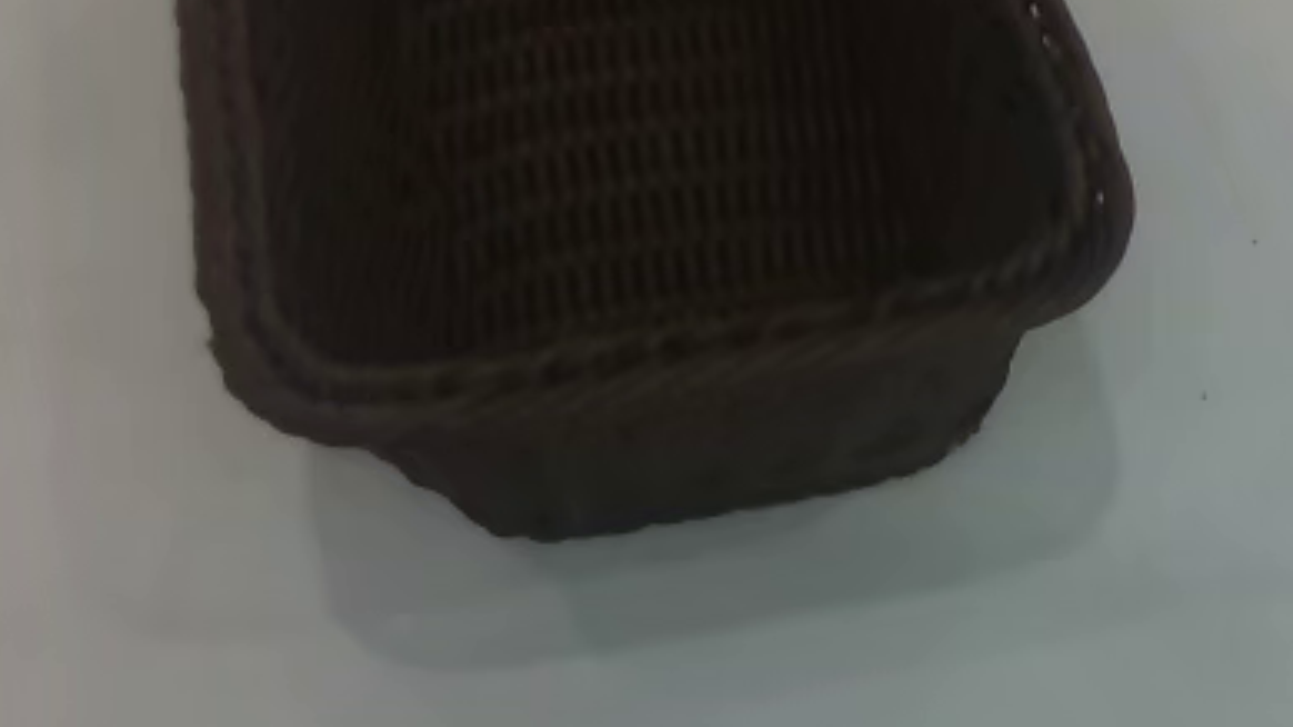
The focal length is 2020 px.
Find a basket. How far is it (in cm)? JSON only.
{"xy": [658, 161], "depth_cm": 55.2}
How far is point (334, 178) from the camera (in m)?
0.47
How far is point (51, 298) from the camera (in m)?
0.54
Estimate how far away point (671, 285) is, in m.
0.53
